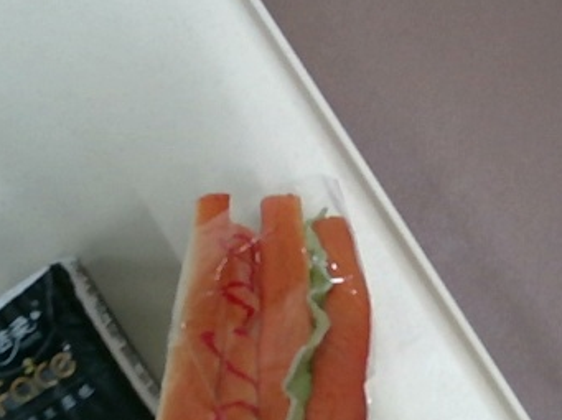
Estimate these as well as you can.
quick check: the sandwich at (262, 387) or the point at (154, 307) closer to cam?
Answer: The sandwich at (262, 387).
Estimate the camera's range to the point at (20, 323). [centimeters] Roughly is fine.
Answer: About 22cm.
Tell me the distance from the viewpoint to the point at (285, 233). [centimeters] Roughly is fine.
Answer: About 16cm.
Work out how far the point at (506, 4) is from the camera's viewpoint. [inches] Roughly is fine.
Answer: About 10in.
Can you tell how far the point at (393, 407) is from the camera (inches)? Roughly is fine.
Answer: About 9in.
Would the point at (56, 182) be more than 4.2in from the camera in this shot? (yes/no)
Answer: Yes.
